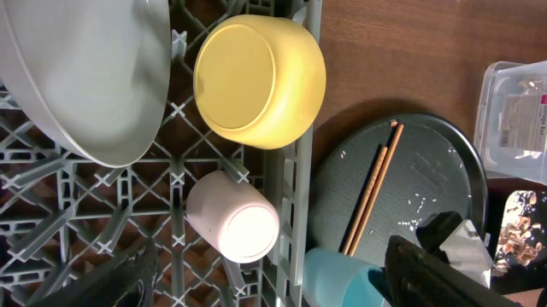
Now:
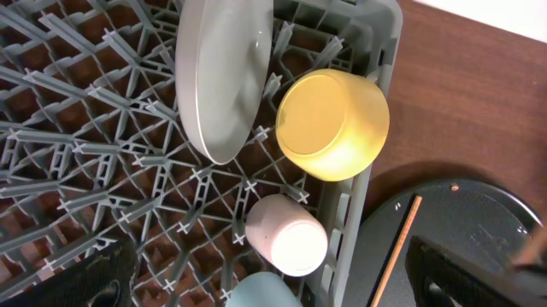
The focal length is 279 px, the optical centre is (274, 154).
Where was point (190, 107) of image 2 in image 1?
[41, 111]
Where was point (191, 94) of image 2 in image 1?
[35, 92]
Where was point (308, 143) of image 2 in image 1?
[236, 114]
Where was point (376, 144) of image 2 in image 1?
[315, 99]
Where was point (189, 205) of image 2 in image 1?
[113, 207]
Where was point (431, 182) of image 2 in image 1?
[372, 123]
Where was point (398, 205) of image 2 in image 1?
[343, 153]
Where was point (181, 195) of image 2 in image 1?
[98, 199]
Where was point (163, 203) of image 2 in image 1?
[79, 212]
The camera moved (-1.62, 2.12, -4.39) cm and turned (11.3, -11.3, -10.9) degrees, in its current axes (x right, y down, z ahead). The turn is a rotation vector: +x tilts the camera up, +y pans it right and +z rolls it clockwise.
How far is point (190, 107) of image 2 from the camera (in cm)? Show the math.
Same point in image 1: (41, 111)
Lens distortion: small
Corrected for the turn = (41, 111) rotated by (-11.3, 11.3, 10.9) degrees = (131, 136)
Parallax in x = 131 − 190 = -59 px
Pixels from centre = 131 − 274 = -143 px
Depth = (focal length × move right − pixels from centre × move ahead) ÷ parallax = (279 × (-1.62) − (-143) × (-4.39)) ÷ (-59) = (-451.98 − 627.77) ÷ (-59) = -1079.75 ÷ (-59) = 18.3 cm
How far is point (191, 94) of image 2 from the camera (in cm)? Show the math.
Same point in image 1: (35, 92)
Lens distortion: small
Corrected for the turn = (35, 92) rotated by (-11.3, 11.3, 10.9) degrees = (131, 120)
Parallax in x = 131 − 191 = -60 px
Pixels from centre = 131 − 274 = -143 px
Depth = (focal length × move right − pixels from centre × move ahead) ÷ parallax = (279 × (-1.62) − (-143) × (-4.39)) ÷ (-60) = (-451.98 − 627.77) ÷ (-60) = -1079.75 ÷ (-60) = 18.0 cm
